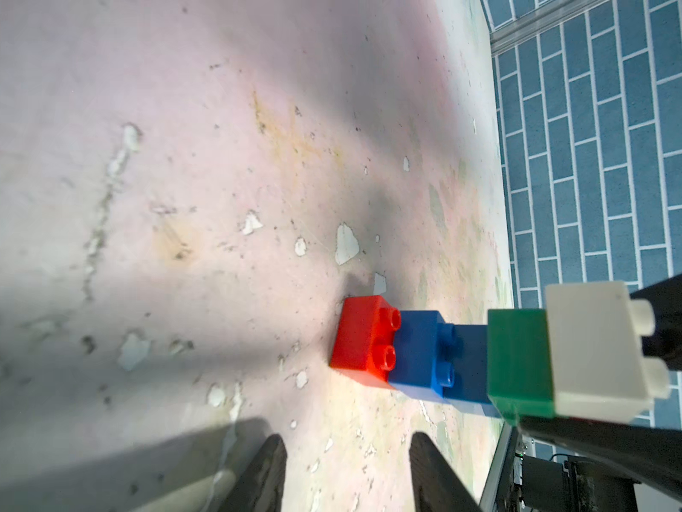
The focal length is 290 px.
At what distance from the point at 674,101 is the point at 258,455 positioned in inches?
32.08

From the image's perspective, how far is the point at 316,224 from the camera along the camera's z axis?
11.9 cm

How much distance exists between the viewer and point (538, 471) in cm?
37.2

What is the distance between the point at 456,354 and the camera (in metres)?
0.119

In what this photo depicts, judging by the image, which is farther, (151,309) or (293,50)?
(293,50)

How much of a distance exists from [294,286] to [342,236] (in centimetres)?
3.7

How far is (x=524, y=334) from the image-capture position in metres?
0.100

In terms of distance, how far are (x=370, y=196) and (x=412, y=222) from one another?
0.178ft

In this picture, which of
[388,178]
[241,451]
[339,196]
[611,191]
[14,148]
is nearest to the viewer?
[14,148]

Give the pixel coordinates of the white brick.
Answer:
(593,350)

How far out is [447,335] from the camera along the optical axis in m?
0.121

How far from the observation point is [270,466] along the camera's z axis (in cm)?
7.5

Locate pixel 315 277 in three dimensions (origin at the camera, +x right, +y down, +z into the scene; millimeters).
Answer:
(-10, 9, 115)

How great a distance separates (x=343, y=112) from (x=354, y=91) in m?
0.018

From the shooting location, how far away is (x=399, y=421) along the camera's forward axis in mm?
157

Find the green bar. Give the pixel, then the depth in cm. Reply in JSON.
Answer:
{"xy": [517, 359], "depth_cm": 9.7}

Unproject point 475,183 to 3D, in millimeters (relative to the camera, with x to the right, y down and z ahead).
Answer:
(176, -87, 375)

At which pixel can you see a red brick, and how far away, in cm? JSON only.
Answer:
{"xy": [359, 341], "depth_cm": 11.5}

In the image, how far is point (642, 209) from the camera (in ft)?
1.763
